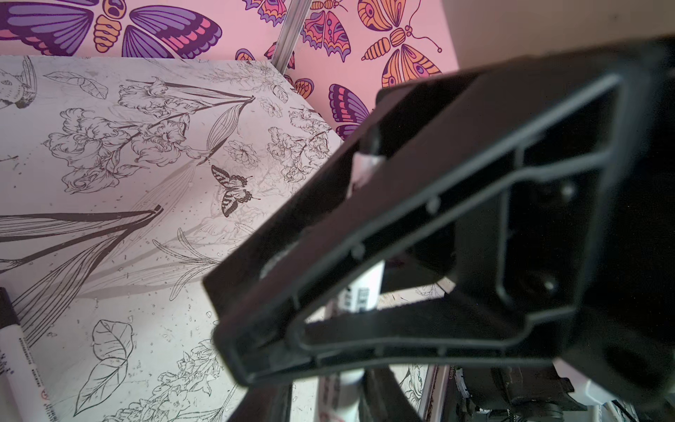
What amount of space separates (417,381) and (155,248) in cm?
40.2

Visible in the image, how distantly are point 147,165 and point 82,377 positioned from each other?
23.1 cm

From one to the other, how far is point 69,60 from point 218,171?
262mm

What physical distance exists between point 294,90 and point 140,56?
1.109 ft

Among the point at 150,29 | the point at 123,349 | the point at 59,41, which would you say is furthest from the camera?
the point at 150,29

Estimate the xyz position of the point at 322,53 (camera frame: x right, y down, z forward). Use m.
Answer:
(-0.003, -0.384, 0.640)

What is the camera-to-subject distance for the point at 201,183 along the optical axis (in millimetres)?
356

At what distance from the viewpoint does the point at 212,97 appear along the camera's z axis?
1.542 ft

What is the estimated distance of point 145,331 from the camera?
0.235 meters

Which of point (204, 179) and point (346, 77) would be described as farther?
point (346, 77)

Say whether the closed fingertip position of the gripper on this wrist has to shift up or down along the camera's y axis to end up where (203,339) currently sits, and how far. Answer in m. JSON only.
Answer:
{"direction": "down", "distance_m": 0.083}

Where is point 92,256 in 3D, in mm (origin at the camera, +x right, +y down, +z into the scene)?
(-239, 49, 245)

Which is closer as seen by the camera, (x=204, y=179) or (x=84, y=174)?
(x=84, y=174)

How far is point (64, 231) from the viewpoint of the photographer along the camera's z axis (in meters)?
0.245

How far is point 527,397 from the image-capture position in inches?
11.38

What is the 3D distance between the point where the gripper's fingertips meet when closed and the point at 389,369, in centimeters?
3.1

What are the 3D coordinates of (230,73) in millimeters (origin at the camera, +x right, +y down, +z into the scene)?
(-216, -285, 545)

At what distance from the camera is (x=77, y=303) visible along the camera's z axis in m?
0.221

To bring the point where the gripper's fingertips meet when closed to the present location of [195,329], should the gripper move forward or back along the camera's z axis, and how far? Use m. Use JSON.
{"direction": "forward", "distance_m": 0.162}

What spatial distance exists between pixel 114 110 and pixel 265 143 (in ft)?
0.756

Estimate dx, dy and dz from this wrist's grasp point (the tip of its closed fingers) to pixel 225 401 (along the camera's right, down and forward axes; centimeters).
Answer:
(-9.8, 13.2, 14.3)

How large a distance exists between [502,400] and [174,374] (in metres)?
0.426

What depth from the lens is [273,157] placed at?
18.36 inches

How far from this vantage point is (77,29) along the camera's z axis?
35.2 cm

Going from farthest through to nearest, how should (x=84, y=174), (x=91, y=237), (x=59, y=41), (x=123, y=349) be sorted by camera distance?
(x=59, y=41) > (x=84, y=174) > (x=91, y=237) > (x=123, y=349)

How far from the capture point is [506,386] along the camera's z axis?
0.317 m
